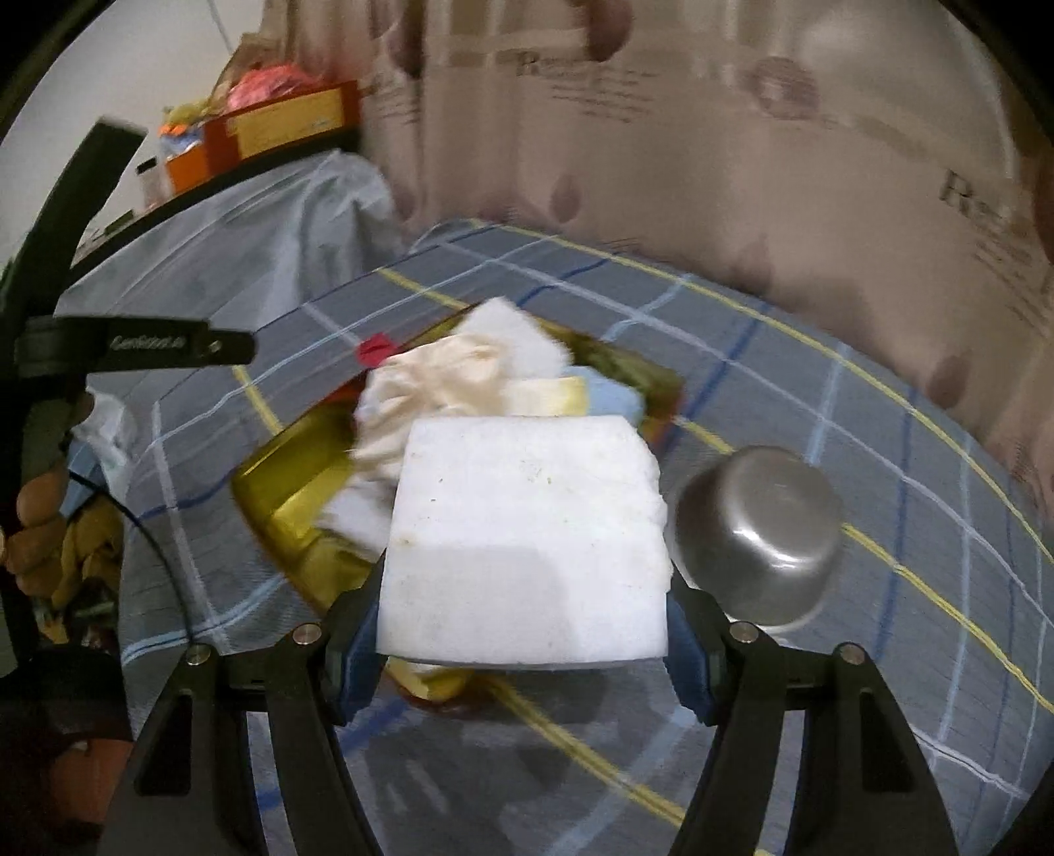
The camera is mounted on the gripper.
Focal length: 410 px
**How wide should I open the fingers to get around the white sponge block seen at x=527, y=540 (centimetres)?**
7 centimetres

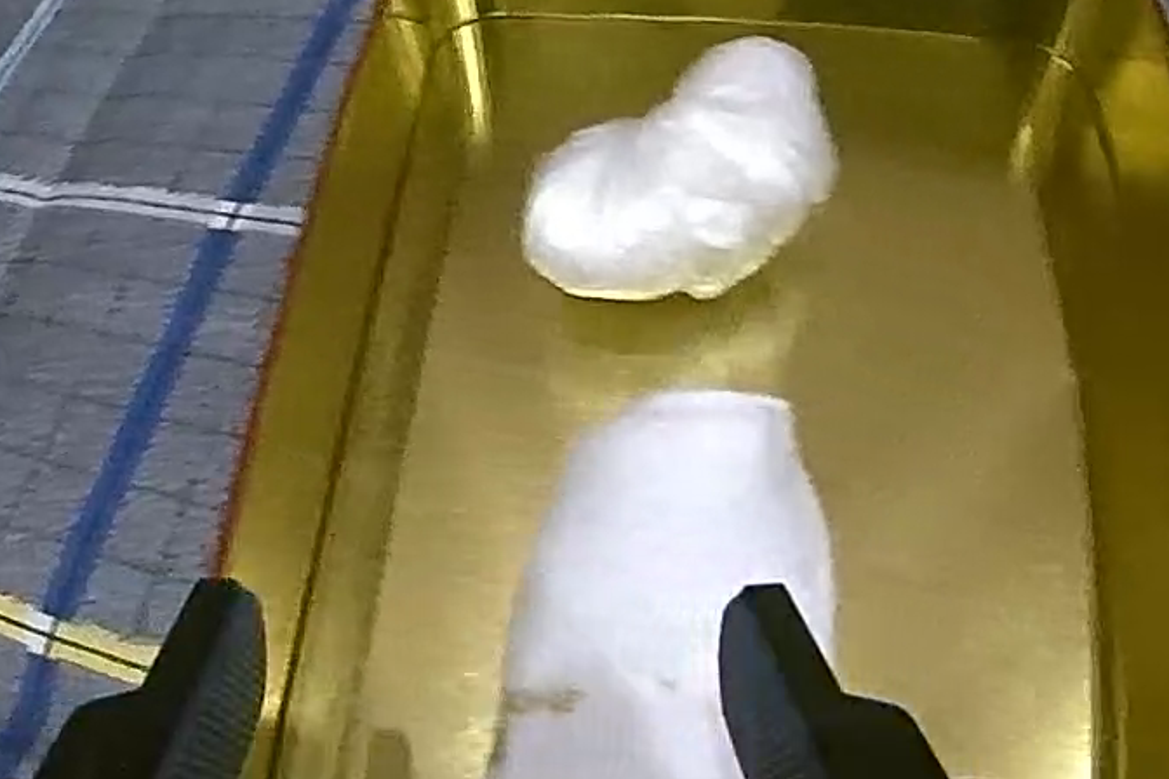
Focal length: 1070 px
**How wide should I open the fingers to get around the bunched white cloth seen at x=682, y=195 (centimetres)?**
4 centimetres

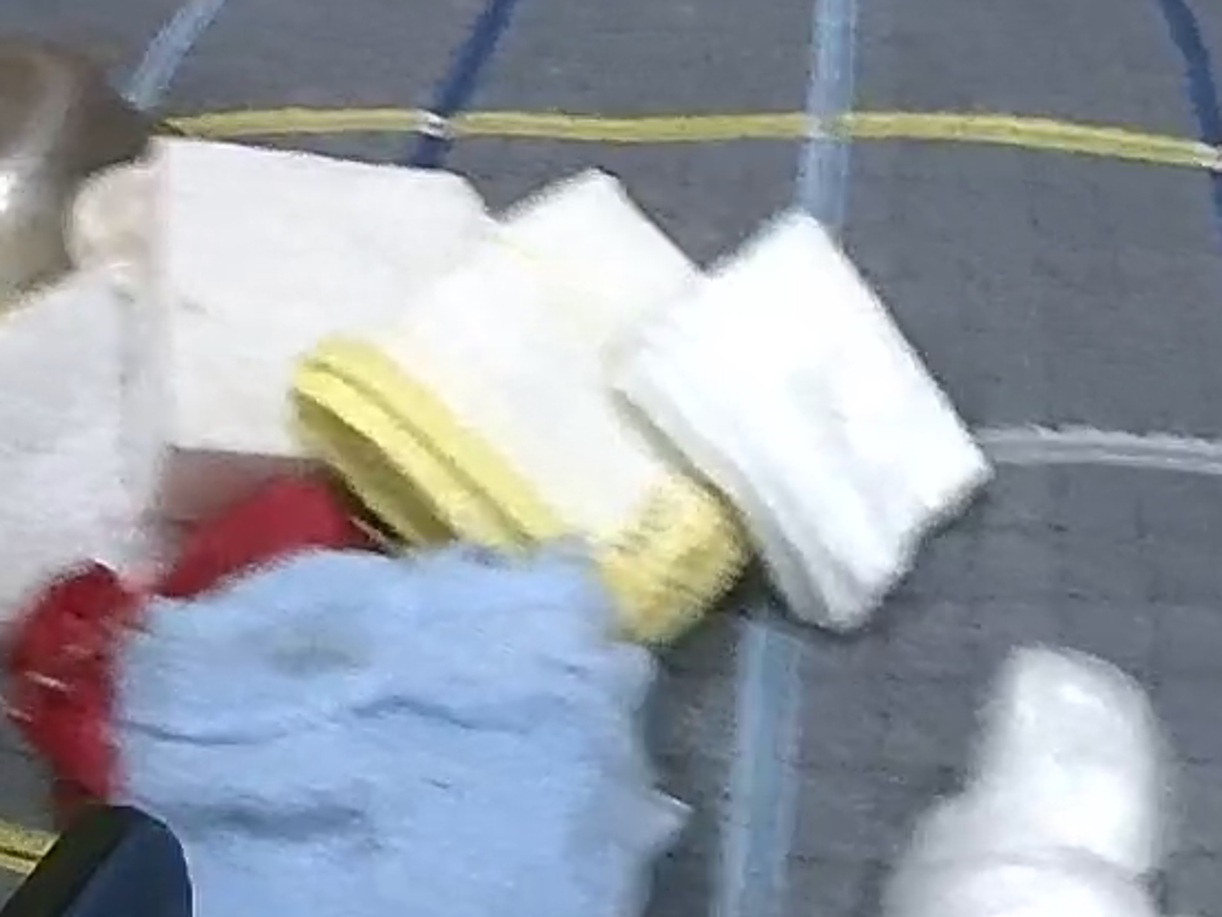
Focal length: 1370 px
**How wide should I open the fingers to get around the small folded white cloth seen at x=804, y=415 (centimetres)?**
6 centimetres

